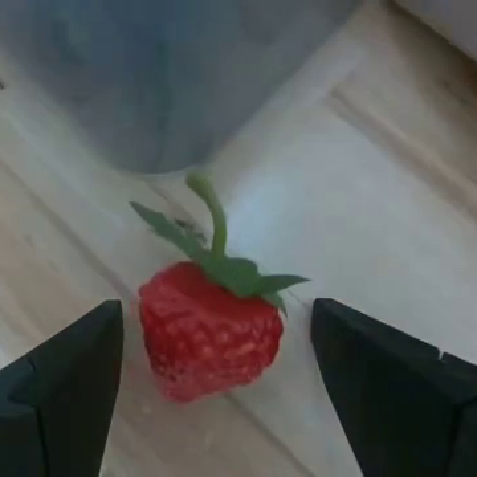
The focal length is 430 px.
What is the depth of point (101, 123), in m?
0.124
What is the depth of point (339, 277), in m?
0.114
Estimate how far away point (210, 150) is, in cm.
12.1
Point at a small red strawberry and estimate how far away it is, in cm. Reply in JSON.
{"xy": [210, 300], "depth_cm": 10.0}
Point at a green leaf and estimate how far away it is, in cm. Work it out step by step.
Pixel: (168, 231)
Edge pixels: (132, 203), (207, 257)
Apparent size = √((207 − 132)² + (257 − 203)²) = 92 px
Real size ≈ 2.6 cm
Depth = focal length × real size ÷ apparent size = 430 × 2.6 ÷ 92 = 12.2 cm
